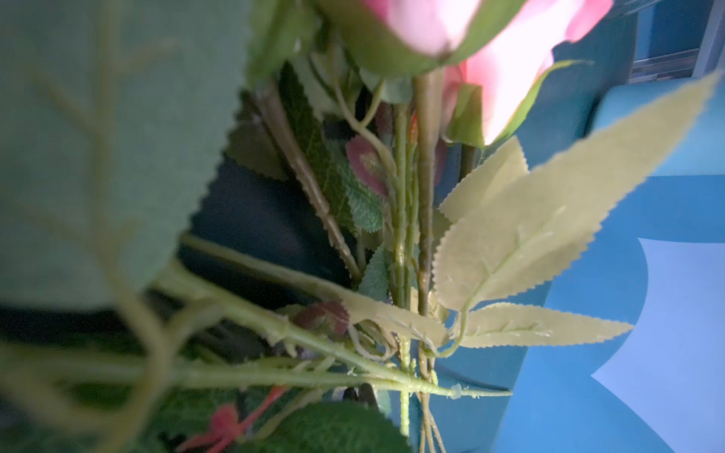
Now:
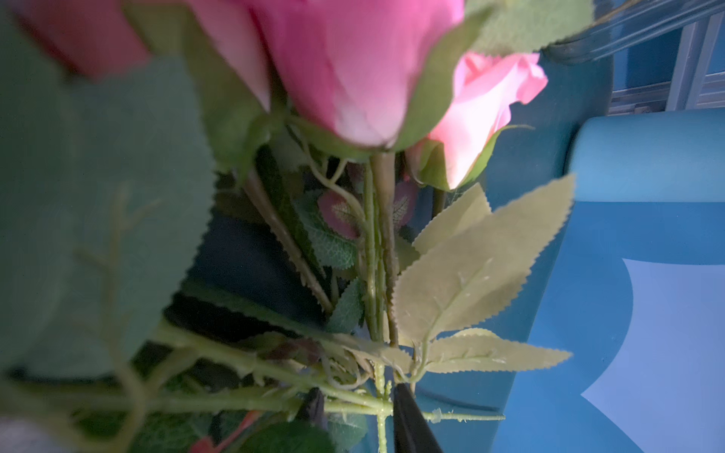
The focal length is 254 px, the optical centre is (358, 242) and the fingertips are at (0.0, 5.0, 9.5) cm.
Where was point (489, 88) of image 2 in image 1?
[547, 7]
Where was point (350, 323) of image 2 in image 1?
[378, 293]
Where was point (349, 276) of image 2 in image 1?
[372, 245]
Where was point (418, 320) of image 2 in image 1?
[460, 286]
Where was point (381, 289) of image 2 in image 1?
[410, 257]
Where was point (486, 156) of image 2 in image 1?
[528, 104]
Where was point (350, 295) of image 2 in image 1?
[378, 262]
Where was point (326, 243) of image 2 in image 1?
[353, 200]
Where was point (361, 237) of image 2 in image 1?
[389, 197]
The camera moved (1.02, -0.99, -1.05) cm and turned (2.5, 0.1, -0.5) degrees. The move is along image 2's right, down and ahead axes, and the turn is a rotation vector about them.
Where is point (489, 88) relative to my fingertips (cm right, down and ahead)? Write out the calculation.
In image 1: (547, 7)
Lens distortion: small
With the camera's turn undone = (547, 7) rotated by (-2.5, -0.1, 0.5) degrees = (541, 29)
Disparity in y = 29 − 88 = -59 px
Pixels from centre = 29 − 242 = -213 px
Depth = (focal length × move down − pixels from centre × move ahead) / disparity = (254 × (-0.99) − (-213) × (-1.05)) / (-59) = (-251.46 − 223.65) / (-59) = -475.11 / (-59) = 8.1 cm
Right of the camera ≈ 4.2 cm
Down from the camera ≈ -4.6 cm
From the fingertips = (right, down, depth) − fingertips = (4.2, -4.6, 8.1) − (0.0, 5.0, 9.5) = (4.2, -9.6, -1.4) cm
Between the fingers? no
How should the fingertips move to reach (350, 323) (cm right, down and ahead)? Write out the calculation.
In image 1: (378, 293)
Lens distortion: small
With the camera's turn undone = (378, 293) rotated by (-2.5, -0.1, 0.5) degrees = (377, 305)
Disparity in x = 377 − 350 = 27 px
Pixels from centre = 377 − 358 = 19 px
Depth = (focal length × move right − pixels from centre × move ahead) / disparity = (254 × 1.02 − 19 × (-1.05)) / 27 = (259.08 − (-19.95)) / 27 = 279.03 / 27 = 10.3 cm
Right of the camera ≈ -0.3 cm
Down from the camera ≈ 3.0 cm
From the fingertips = (right, down, depth) − fingertips = (-0.3, 3.0, 10.3) − (0.0, 5.0, 9.5) = (-0.3, -2.0, 0.8) cm
Between the fingers? no
